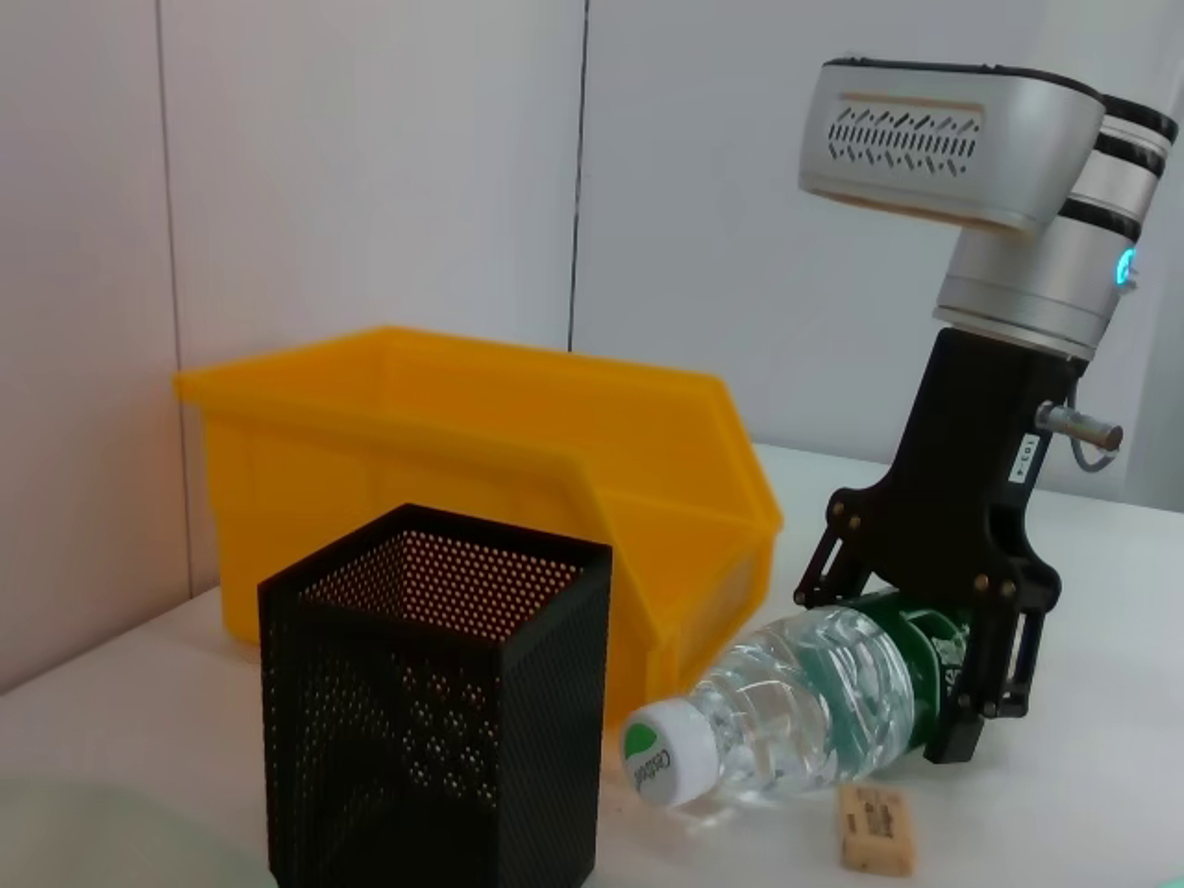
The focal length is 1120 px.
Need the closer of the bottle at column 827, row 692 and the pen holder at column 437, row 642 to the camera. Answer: pen holder
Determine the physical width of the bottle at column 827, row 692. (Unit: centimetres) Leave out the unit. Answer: 5.7
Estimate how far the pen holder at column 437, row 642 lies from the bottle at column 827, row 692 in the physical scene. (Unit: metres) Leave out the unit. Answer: 0.167
